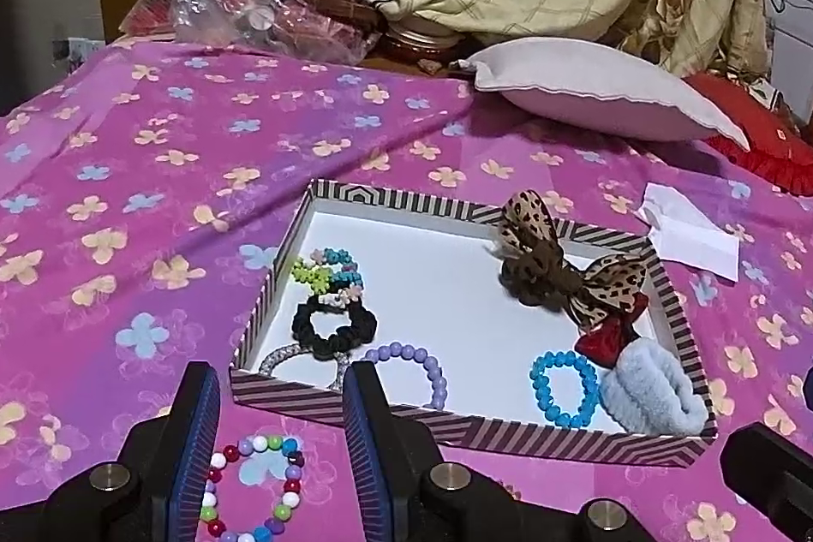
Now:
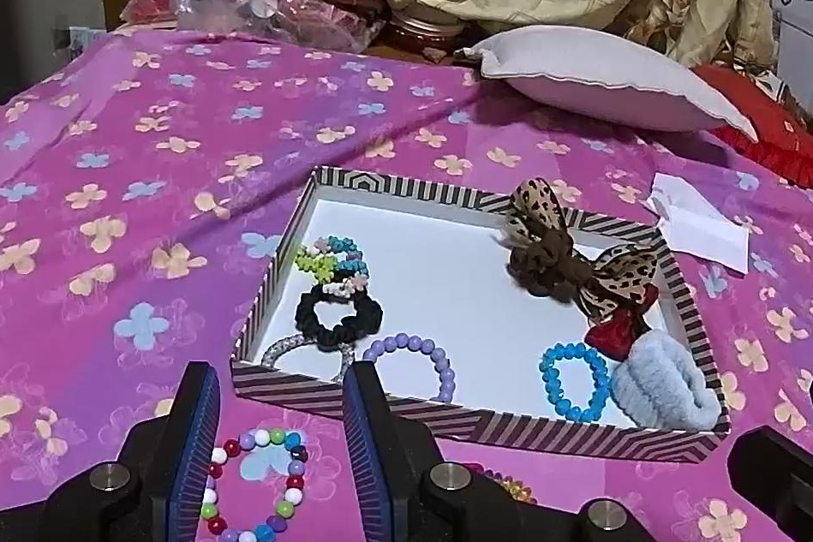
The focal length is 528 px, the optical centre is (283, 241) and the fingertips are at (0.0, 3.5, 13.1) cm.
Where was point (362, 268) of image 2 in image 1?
[357, 279]
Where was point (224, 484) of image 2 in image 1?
[223, 488]
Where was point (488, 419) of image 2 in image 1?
[479, 425]
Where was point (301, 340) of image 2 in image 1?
[298, 349]
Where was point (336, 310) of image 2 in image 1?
[331, 320]
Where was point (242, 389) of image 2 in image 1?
[241, 396]
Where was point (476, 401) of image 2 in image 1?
[467, 408]
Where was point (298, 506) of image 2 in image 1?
[295, 509]
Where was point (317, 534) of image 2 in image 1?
[314, 536]
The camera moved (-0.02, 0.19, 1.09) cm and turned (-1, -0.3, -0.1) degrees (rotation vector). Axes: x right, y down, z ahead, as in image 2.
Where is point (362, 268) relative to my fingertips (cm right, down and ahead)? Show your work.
Match in image 1: (357, 279)
Lens distortion: small
Without the rotation = (357, 279) rotated by (1, 0.3, 0.1) degrees = (360, 270)
Disparity in x = 360 − 362 = -2 px, too small to triangulate
Depth by eye ≈ 38.3 cm
Right of the camera = (x − centre x) × depth / focal length = (362 − 283) × 38.3 / 528 = 5.7 cm
Down from the camera = (y − centre y) × depth / focal length = (268 − 241) × 38.3 / 528 = 2.0 cm
From the fingertips = (right, down, depth) − fingertips = (5.7, 2.0, 38.3) − (0.0, 3.5, 13.1) = (5.7, -1.5, 25.2) cm
Between the fingers? no
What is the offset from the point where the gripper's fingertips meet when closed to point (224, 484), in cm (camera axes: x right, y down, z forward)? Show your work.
Match in image 1: (223, 488)
Lens distortion: too large to triangulate
Depth by eye ≈ 27.2 cm
Right of the camera ≈ -3.3 cm
Down from the camera ≈ 13.6 cm
From the fingertips = (right, down, depth) − fingertips = (-3.3, 13.6, 27.2) − (0.0, 3.5, 13.1) = (-3.3, 10.1, 14.1) cm
Between the fingers? no
